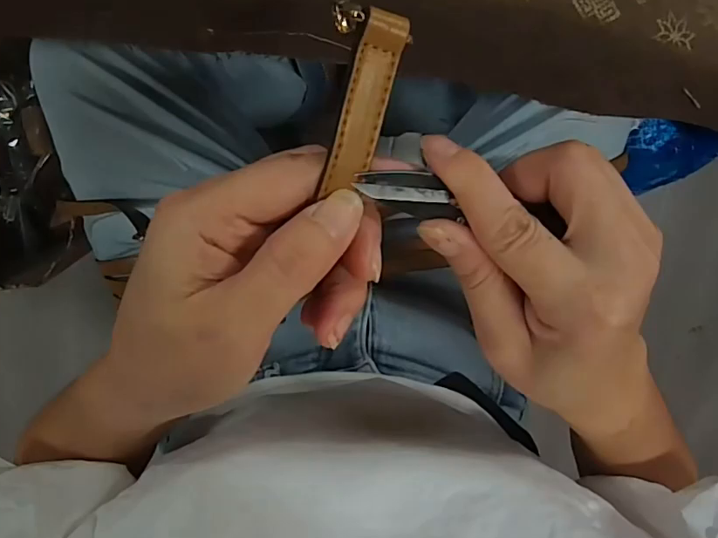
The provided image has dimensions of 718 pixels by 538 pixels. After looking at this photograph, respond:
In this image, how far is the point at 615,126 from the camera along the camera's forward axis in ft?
1.35

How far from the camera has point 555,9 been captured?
211mm

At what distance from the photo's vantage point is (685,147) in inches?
31.74

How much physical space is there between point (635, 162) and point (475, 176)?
0.83 m

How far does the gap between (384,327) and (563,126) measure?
0.22 metres

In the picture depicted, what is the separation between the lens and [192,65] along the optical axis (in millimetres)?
471

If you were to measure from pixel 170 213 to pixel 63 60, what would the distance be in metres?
0.36

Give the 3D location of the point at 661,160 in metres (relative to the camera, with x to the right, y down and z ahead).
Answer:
(0.546, -0.181, 0.835)

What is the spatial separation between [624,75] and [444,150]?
14.4 centimetres

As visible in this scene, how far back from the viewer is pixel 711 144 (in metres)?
0.80

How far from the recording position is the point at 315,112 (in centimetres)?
73.6

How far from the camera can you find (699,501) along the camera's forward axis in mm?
226

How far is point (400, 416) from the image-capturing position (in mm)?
278

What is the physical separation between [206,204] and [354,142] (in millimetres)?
49

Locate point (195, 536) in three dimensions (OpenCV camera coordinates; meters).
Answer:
(-0.062, 0.107, 0.186)

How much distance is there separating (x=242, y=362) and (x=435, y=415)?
0.16 metres

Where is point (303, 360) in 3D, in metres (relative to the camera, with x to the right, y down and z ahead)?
(-0.037, 0.062, 0.359)

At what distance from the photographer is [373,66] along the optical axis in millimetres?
154
